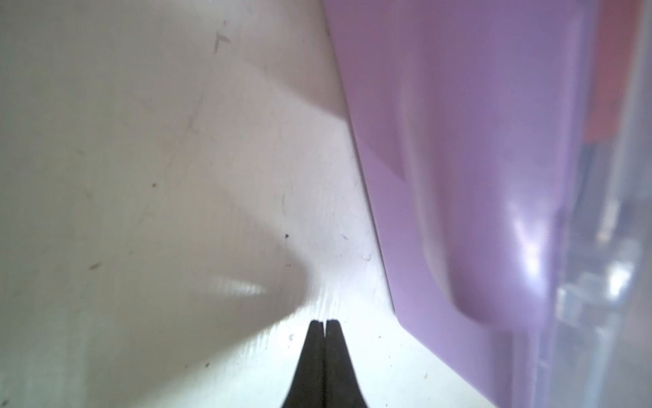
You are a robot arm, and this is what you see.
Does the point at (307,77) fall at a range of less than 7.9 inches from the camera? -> Yep.
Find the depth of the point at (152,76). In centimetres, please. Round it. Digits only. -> 6
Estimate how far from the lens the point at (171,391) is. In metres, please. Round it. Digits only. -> 0.08
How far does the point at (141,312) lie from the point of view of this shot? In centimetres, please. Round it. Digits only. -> 7
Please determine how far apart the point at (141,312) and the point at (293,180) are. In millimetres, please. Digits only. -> 64
